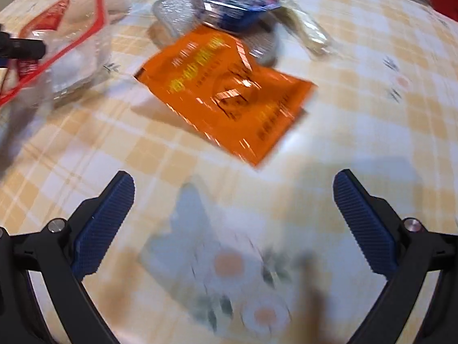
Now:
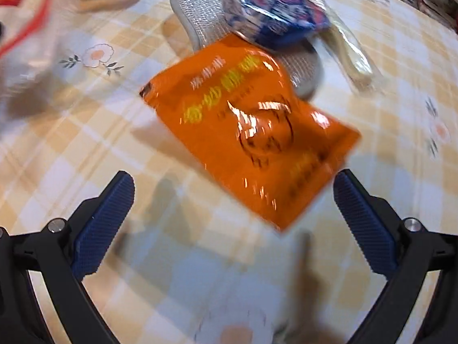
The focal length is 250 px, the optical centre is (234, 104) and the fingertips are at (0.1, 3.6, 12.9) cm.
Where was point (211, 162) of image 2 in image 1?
[194, 119]
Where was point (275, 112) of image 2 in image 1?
[240, 76]
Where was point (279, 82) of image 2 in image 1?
[239, 52]
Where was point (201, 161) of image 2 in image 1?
[186, 119]
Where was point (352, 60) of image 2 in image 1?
[307, 33]
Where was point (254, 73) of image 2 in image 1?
[220, 49]
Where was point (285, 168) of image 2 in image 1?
[253, 117]
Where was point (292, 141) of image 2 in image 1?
[257, 96]
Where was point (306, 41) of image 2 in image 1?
[263, 23]
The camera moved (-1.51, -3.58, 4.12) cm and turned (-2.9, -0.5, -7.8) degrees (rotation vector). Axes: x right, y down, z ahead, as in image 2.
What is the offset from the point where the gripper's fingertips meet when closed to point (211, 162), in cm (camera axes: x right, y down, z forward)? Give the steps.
Same point in image 1: (194, 119)
Lens distortion: small
With the camera's turn undone = (194, 119) rotated by (2.9, 0.5, 7.8) degrees = (195, 101)
Disparity in y = 101 - 162 = -61 px
Pixels from centre = 101 - 104 = -3 px
Depth = (focal length * move down - pixels from centre * move ahead) / disparity = (250 * (-3.58) - (-3) * 4.12) / (-61) = (-895 - (-12.36)) / (-61) = -882.64 / (-61) = 14.5 cm
Right of the camera ~ -1.4 cm
Down from the camera ~ 3.5 cm
From the fingertips = (right, down, depth) - fingertips = (-1.4, 3.5, 14.5) - (0.1, 3.6, 12.9) = (-1.5, -0.1, 1.6) cm
Between the fingers? no
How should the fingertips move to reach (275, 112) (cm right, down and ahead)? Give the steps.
Same point in image 1: (240, 76)
Lens distortion: small
With the camera's turn undone = (240, 76) rotated by (2.9, 0.5, 7.8) degrees = (247, 64)
Disparity in y = 64 - 112 = -48 px
Pixels from centre = 64 - 104 = -40 px
Depth = (focal length * move down - pixels from centre * move ahead) / disparity = (250 * (-3.58) - (-40) * 4.12) / (-48) = (-895 - (-164.8)) / (-48) = -730.2 / (-48) = 15.2 cm
Right of the camera = (x - centre x) * depth / focal length = (275 - 234) * 15.2 / 250 = 2.5 cm
Down from the camera = (y - centre y) * depth / focal length = (112 - 104) * 15.2 / 250 = 0.5 cm
From the fingertips = (right, down, depth) - fingertips = (2.5, 0.5, 15.2) - (0.1, 3.6, 12.9) = (2.4, -3.1, 2.3) cm
Between the fingers? no
